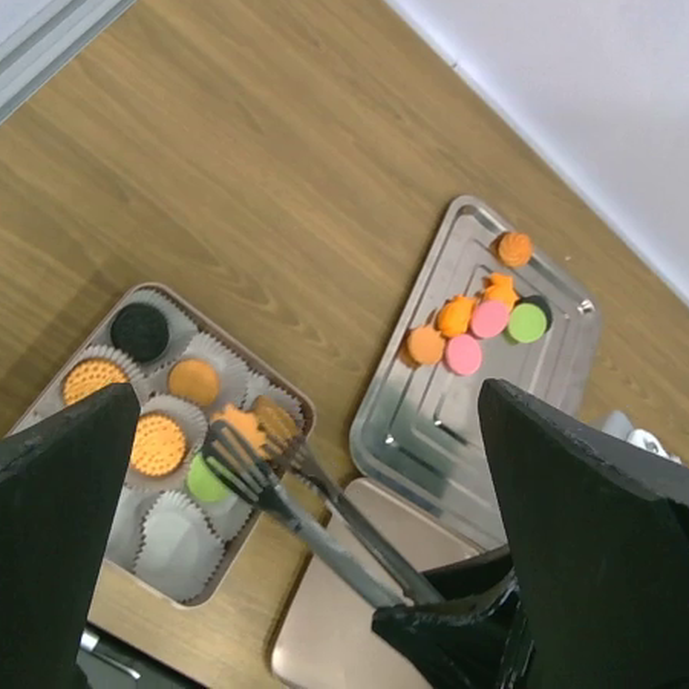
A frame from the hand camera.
(1) teleop here, will the paper cup @ 179,555 fit between the pads at 3.9 centimetres open? Write 1 for yes and 0 for no.
Solution: 0
(2) From this vantage point, how far off is the rectangular steel tray @ 415,427? [cm] Tell me briefly.
Solution: In this image, the depth of the rectangular steel tray @ 415,427 is roughly 60.2 centimetres.
